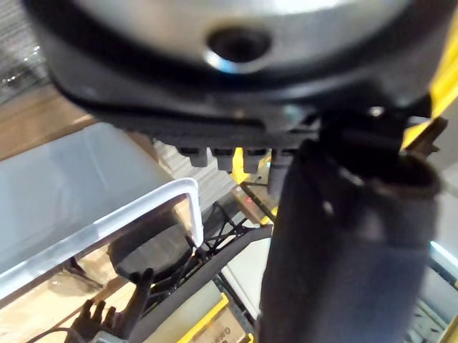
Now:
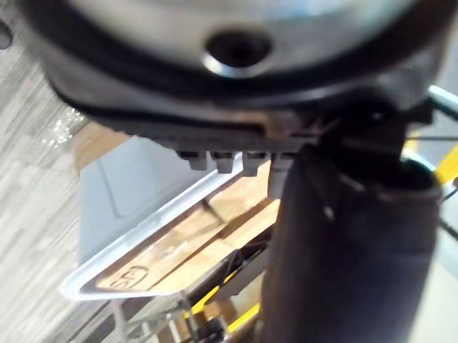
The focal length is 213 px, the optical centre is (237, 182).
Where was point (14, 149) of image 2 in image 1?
out of view
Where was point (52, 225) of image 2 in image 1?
out of view
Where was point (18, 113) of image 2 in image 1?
out of view
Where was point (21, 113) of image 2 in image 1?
out of view
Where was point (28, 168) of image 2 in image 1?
out of view
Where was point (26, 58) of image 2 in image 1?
out of view
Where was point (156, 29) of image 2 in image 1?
moved
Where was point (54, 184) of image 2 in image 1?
out of view
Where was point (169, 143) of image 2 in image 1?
on the gripper
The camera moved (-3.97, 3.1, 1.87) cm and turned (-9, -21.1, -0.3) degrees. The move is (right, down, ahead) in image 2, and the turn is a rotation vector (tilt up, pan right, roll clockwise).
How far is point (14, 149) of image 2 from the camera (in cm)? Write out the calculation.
Match in image 1: out of view, so can't triangulate
Depth by eye: about 73.5 cm
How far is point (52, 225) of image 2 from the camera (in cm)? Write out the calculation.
Match in image 1: out of view, so can't triangulate
Depth by eye: about 106.9 cm
